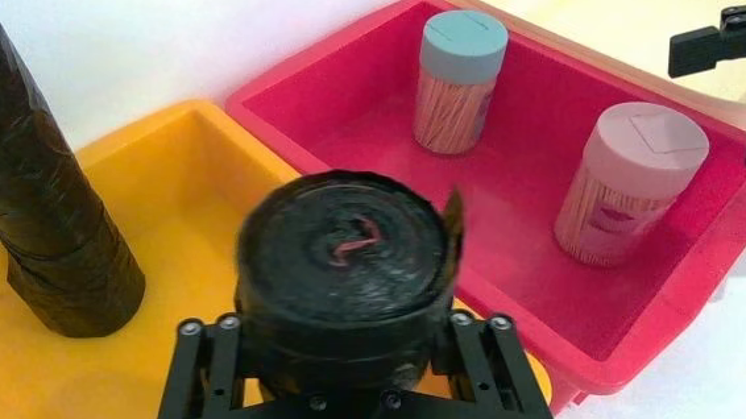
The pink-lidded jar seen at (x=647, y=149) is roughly 0.05 meters across.
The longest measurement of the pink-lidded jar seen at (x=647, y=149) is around 0.09 meters.
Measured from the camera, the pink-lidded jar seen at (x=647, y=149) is 0.24 meters away.
